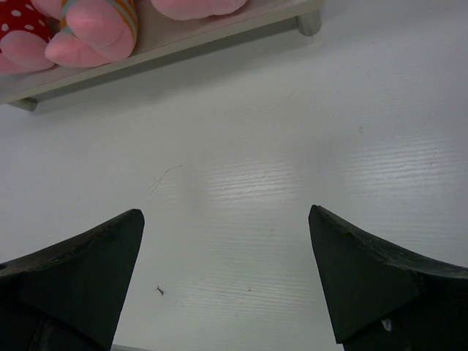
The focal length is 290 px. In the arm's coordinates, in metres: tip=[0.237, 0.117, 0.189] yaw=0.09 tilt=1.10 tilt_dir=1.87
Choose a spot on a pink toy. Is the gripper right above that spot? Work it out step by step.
Pink toy: at (179, 10)
Spot straight below the gripper: (293, 223)
Offset right in the image ≈ -0.062 m
Offset up in the image ≈ 0.178 m
Image right, in the arm's axes = (cos(yaw), sin(yaw)) = (cos(0.09), sin(0.09)) = (0.996, 0.090)
Image up, in the arm's axes = (-sin(yaw), cos(yaw)) = (-0.090, 0.996)
Move = offset right · image right + offset up · image up = -0.062 · (0.996, 0.090) + 0.178 · (-0.090, 0.996) = (-0.078, 0.172) m
New position = tip + move = (0.237, 0.117) + (-0.078, 0.172) = (0.159, 0.289) m
Distance to move = √((-0.078)² + 0.172²) = 0.189 m
Lined up (within 0.02 m)? 0.189 ≥ 0.02, so no
